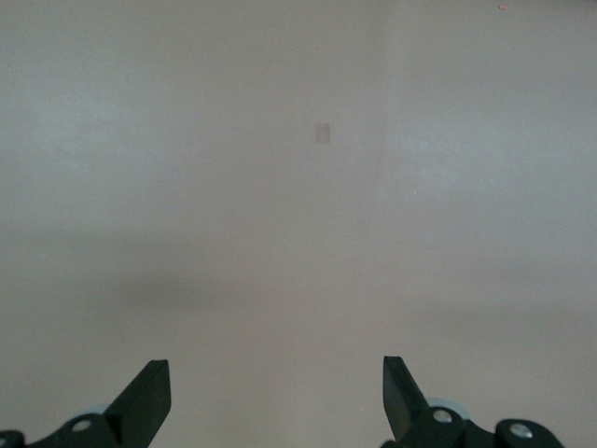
Operator: Let me know the depth of the spot at pixel (533,371). Use meters. A rough figure will do. Tell me briefly.
Robot: Relative to the camera, the spot at pixel (533,371) sits at a depth of 0.63 meters.
Operator: Please report the distance between the lens and the spot at pixel (256,166). Use meters. A rough figure will do. Tell me briefly.
Robot: The distance from the camera to the spot at pixel (256,166) is 0.57 meters.
Operator: What distance is the spot at pixel (162,209) from the camera at? Use meters. A rough figure will do. Tell me briefly.
Robot: Measured from the camera, the spot at pixel (162,209) is 0.57 meters away.
